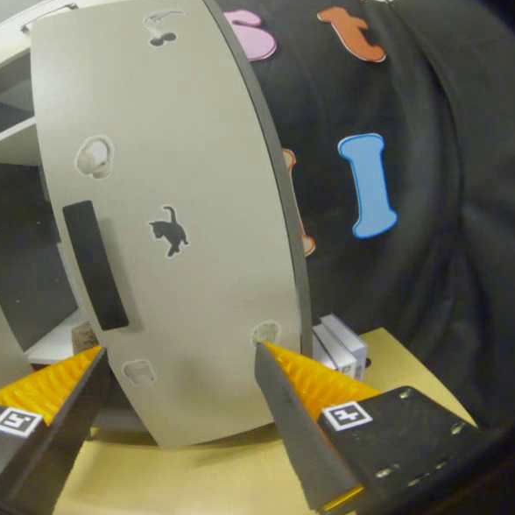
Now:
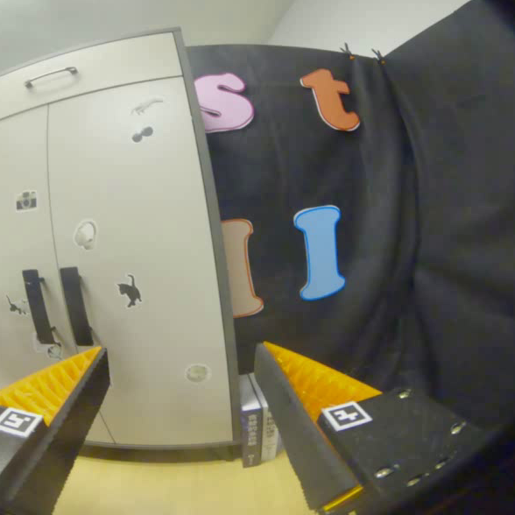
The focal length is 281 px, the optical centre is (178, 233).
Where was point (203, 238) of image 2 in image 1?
[260, 159]
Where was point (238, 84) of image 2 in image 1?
[254, 19]
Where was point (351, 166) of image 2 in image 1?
[385, 97]
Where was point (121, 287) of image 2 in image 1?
[156, 227]
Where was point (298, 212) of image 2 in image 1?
[341, 140]
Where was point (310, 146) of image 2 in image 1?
[340, 76]
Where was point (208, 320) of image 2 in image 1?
[274, 264]
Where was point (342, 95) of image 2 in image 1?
[361, 29]
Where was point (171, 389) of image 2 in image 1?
[232, 354]
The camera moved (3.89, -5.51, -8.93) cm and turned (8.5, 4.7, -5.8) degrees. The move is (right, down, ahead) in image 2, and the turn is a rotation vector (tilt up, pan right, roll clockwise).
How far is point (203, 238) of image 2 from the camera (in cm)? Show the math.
Match in image 1: (260, 159)
Lens distortion: too large to triangulate
Depth by eye ≈ 42.2 cm
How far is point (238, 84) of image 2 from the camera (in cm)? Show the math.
Match in image 1: (254, 19)
Lens distortion: too large to triangulate
Depth by eye ≈ 76.6 cm
